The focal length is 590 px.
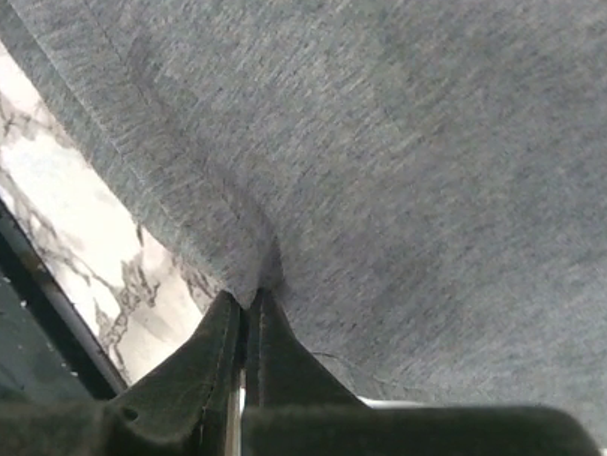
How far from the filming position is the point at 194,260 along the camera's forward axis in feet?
0.532

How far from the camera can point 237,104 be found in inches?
5.47

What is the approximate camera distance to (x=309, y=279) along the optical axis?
0.159m

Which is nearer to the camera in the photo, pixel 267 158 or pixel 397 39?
pixel 397 39

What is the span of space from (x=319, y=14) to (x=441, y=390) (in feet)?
0.343

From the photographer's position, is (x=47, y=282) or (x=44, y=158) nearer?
(x=44, y=158)

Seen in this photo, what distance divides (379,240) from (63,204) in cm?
10.5

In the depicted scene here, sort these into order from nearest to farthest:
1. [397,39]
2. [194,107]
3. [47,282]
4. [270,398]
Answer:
[270,398], [397,39], [194,107], [47,282]

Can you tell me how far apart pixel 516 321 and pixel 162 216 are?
0.312ft

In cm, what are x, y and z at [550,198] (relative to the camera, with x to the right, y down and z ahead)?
(5.4, -0.6, 13.1)

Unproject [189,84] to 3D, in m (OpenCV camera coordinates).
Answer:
(-0.028, -0.034, 0.140)

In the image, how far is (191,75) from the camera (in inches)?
5.47

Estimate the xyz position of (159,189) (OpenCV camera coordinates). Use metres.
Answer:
(-0.038, -0.010, 0.153)

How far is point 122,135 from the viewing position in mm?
149

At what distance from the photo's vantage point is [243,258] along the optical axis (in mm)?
155

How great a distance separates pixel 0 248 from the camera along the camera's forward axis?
0.725 ft

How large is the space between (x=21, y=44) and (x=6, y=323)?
134mm

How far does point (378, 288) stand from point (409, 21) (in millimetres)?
68

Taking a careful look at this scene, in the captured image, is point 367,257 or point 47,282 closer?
point 367,257

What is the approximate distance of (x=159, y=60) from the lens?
14.0cm

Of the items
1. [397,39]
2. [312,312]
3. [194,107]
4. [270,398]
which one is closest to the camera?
[270,398]

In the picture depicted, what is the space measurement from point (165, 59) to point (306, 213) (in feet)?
0.167

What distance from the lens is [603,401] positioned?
151mm
